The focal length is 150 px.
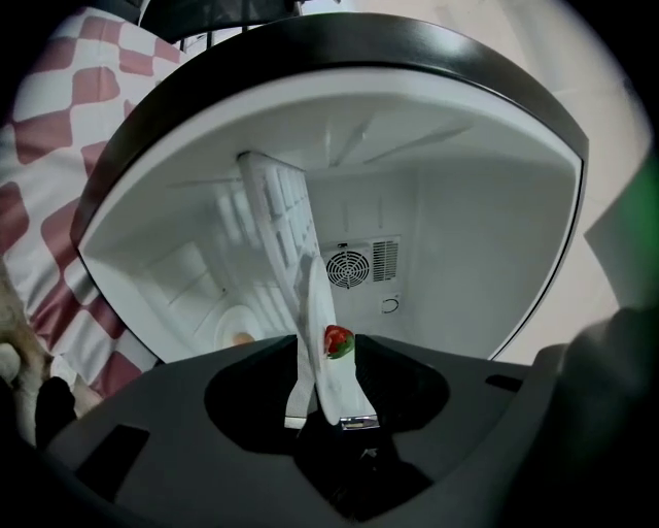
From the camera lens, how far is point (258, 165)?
6.2cm

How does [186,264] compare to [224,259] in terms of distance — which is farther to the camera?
[224,259]

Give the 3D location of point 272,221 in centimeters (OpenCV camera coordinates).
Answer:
(-2.9, -2.1, 7.6)

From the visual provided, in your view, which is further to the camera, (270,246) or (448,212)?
(448,212)

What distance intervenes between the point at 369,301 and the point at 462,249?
221mm

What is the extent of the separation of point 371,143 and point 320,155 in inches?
1.28

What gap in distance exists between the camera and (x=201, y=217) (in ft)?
0.720

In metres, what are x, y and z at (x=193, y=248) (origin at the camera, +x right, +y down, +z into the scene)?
(-0.225, -0.024, 0.209)

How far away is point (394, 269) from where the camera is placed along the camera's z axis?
0.295 m

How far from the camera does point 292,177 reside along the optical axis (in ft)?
0.415

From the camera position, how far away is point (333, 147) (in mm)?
72

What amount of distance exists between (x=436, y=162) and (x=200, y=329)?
430mm

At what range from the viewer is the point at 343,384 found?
251 mm

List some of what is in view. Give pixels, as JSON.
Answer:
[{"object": "white plate", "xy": [313, 340]}, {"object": "red strawberry", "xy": [338, 340]}]

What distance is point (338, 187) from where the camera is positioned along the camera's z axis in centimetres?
22.0

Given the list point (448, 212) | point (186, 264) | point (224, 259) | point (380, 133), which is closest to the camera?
point (380, 133)

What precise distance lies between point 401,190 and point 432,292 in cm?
17.6

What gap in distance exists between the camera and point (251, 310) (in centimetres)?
33.8
